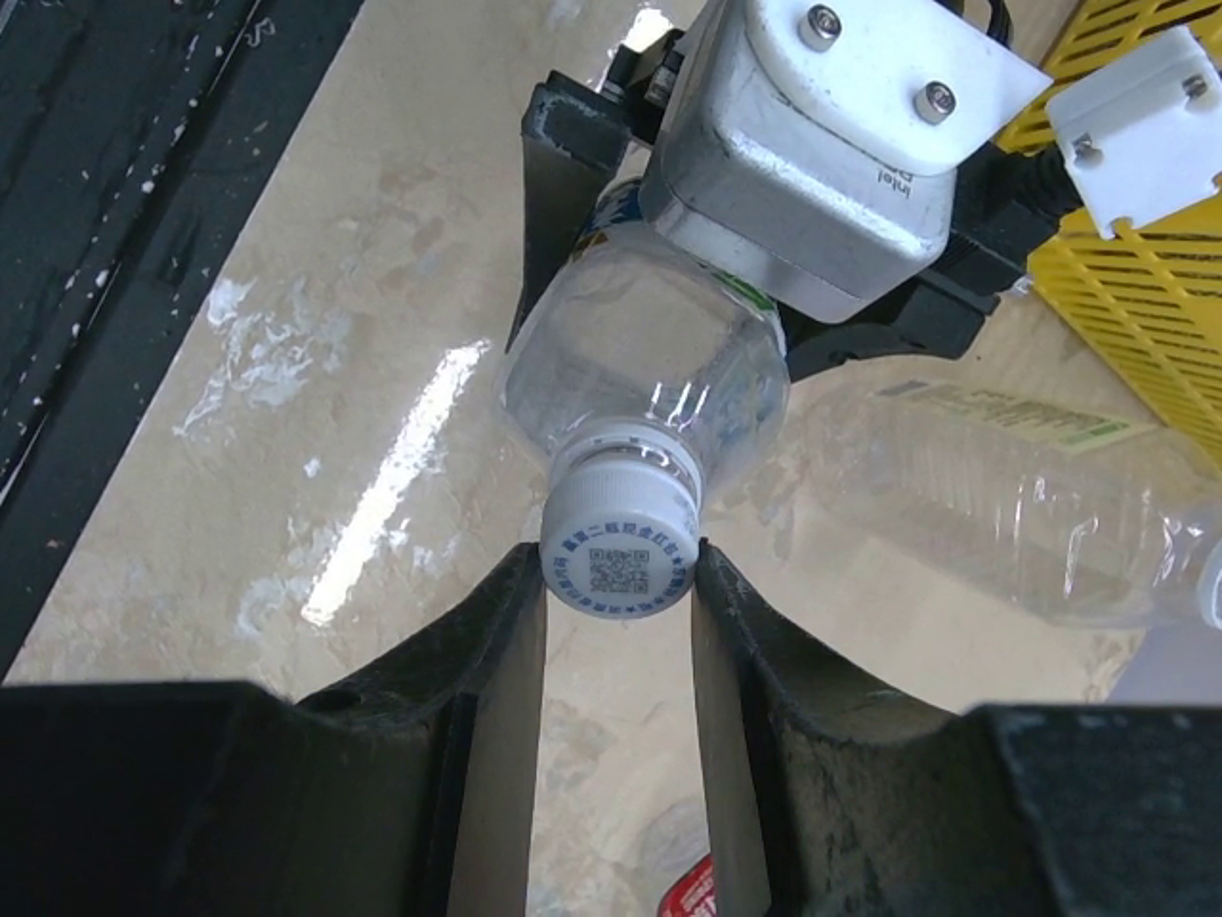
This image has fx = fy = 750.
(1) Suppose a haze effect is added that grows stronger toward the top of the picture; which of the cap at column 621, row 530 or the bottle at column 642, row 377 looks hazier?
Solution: The bottle.
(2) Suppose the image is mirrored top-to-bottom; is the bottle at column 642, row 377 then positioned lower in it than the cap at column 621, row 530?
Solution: Yes.
